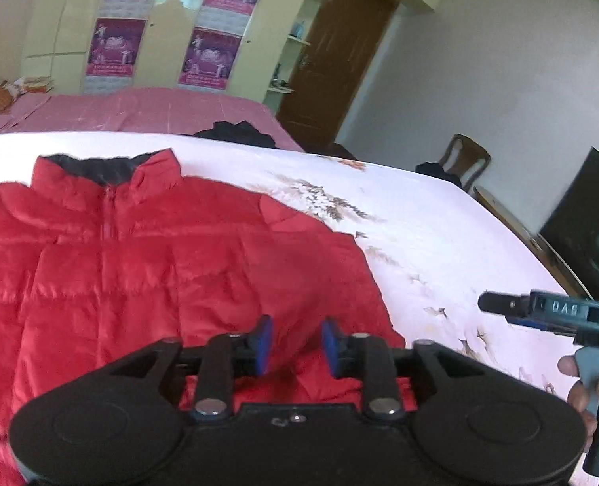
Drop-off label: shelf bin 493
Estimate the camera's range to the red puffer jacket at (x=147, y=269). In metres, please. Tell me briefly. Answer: Looks like 0.203 m.
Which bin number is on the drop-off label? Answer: The drop-off label says bin 493.
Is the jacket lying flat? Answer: Yes, it is.
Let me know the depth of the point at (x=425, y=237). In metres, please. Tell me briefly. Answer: 0.473 m from the camera.
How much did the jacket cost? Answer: Can't tell from the photo.
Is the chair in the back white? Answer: No, the chair is dark brown.
